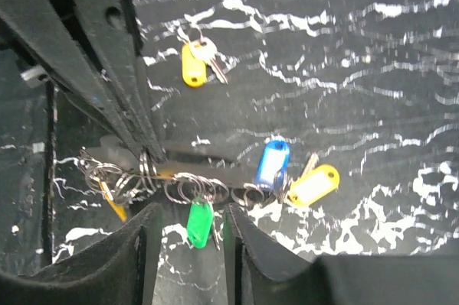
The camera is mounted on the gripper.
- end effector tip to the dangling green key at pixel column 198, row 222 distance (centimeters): 11.7
